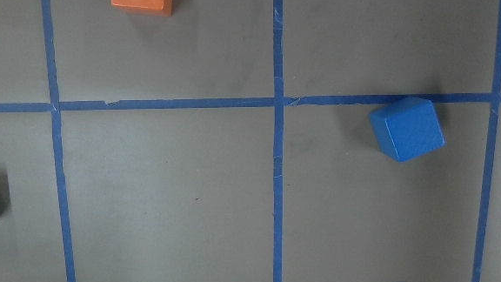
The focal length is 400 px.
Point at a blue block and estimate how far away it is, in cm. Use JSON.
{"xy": [408, 131], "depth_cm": 39.5}
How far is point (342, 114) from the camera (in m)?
0.442
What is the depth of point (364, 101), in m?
0.439
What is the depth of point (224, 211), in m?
0.463
